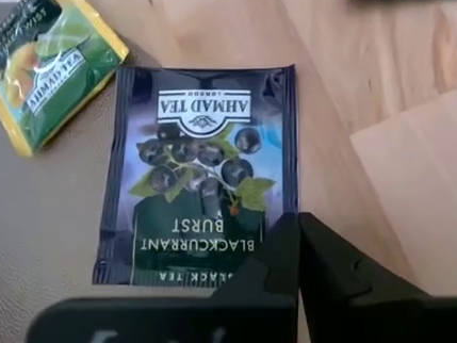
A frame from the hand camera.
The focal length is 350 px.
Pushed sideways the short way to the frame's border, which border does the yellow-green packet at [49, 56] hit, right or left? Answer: left
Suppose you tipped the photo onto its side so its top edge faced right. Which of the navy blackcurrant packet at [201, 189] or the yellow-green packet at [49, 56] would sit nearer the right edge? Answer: the yellow-green packet
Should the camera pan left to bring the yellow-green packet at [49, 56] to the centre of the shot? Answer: yes
